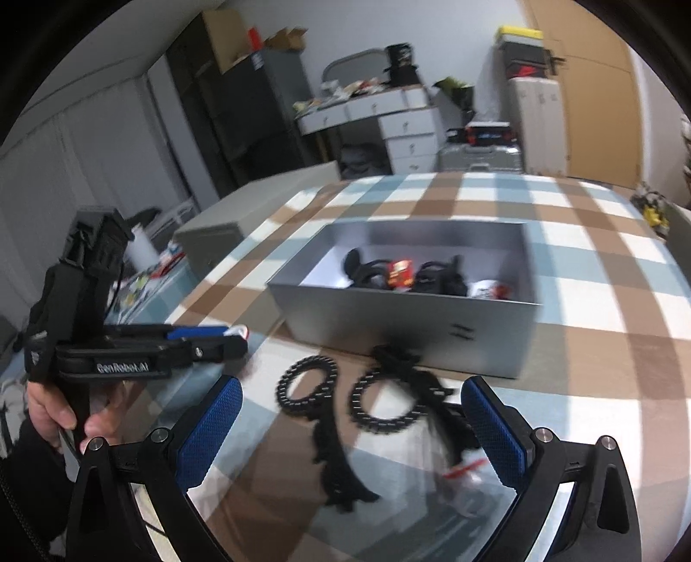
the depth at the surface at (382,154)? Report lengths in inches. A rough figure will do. ~71 in
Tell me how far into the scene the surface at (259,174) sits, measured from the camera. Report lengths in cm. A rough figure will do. ~210 cm
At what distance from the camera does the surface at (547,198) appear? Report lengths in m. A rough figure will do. ~0.32 m
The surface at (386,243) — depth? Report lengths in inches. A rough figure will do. ~9 in
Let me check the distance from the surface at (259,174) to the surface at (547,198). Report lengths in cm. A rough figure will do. ~234 cm
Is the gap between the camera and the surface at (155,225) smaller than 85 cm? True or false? False
